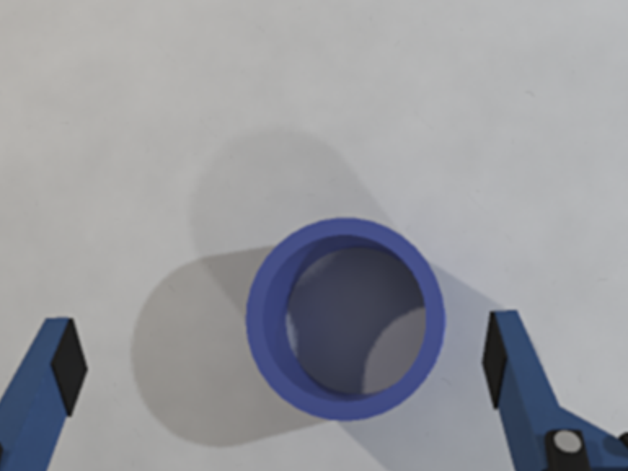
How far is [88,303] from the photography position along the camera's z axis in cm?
40.3

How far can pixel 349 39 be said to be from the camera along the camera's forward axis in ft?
1.297

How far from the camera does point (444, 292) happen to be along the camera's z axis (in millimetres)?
365

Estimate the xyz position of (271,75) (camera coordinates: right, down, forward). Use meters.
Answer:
(-0.024, -0.092, 0.401)

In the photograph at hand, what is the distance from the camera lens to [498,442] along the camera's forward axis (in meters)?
0.350

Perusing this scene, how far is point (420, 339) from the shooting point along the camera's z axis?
1.195 ft

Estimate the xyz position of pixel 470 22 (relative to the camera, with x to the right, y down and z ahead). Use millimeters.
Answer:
(87, -118, 383)

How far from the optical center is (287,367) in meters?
0.344

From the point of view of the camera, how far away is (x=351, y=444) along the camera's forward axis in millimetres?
364

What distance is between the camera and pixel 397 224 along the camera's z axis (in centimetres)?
37.5

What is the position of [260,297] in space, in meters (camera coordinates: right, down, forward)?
(-0.025, 0.029, 0.334)

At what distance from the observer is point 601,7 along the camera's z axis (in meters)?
0.370
